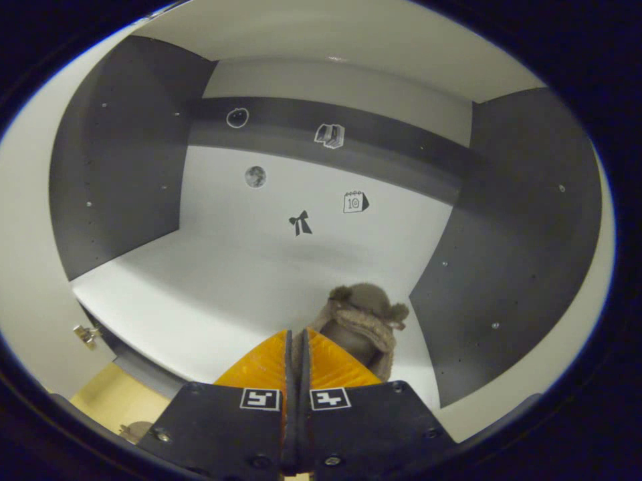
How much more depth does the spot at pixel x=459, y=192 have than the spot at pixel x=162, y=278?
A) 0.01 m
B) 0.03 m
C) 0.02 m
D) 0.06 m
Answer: D)
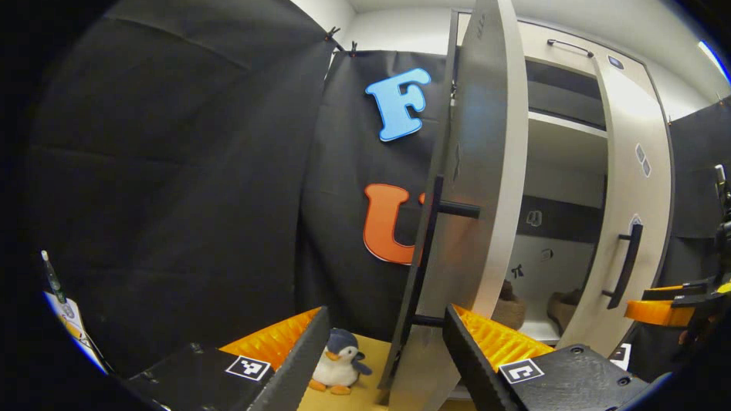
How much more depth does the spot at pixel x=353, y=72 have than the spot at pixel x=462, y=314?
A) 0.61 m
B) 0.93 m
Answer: B)
